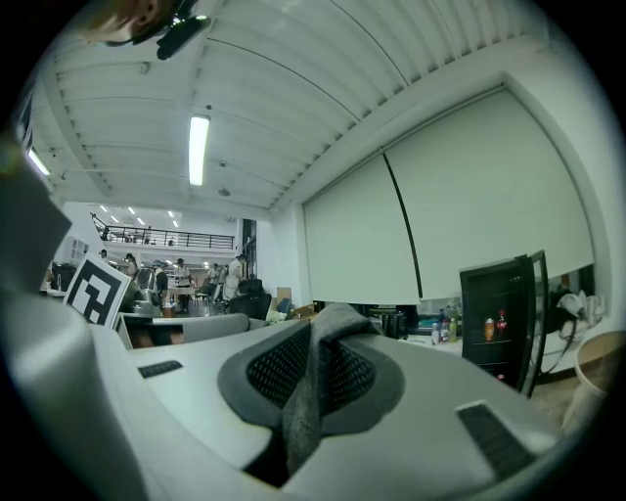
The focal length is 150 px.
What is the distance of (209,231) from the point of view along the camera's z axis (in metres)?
5.12

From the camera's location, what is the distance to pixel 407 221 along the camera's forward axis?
133.9 centimetres

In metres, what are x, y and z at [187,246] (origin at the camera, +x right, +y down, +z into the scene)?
(-4.687, -0.112, 4.472)

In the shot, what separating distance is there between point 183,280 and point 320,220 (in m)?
4.03

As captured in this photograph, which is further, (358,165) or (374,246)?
(358,165)

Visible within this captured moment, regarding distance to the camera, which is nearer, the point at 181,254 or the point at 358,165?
the point at 358,165

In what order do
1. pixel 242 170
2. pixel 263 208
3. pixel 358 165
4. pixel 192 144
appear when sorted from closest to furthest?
pixel 192 144, pixel 358 165, pixel 242 170, pixel 263 208

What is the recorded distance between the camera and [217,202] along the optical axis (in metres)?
2.79

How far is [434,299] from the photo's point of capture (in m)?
1.11

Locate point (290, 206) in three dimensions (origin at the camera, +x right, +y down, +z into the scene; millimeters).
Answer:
(-486, -838, 2851)

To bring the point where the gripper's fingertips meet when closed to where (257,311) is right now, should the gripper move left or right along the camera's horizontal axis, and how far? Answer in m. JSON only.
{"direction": "left", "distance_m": 0.635}

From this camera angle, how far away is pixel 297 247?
8.452 ft

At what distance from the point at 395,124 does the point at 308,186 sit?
4.957ft

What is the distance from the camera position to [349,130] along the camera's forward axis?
1.60 meters

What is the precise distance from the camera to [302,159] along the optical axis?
208.9 cm

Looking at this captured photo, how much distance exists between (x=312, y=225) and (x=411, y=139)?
1.91 m

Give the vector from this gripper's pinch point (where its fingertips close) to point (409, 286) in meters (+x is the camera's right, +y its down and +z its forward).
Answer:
(0.940, 0.312, 1.184)

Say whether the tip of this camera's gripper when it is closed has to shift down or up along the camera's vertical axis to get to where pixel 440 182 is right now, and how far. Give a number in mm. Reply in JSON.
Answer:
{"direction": "up", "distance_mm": 677}

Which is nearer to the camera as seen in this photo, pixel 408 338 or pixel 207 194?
pixel 408 338

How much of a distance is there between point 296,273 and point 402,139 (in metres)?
2.45

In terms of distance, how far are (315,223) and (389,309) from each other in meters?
1.86

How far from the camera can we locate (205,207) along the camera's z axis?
2633 mm

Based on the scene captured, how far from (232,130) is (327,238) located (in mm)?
1959

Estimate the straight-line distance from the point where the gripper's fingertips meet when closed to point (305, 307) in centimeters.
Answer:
179.0

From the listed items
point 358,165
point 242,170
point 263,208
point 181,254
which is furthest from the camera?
point 181,254

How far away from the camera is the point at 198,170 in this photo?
1.46 meters

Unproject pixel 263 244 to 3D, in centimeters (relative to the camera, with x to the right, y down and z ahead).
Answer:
(-140.0, -13.8, 394.4)
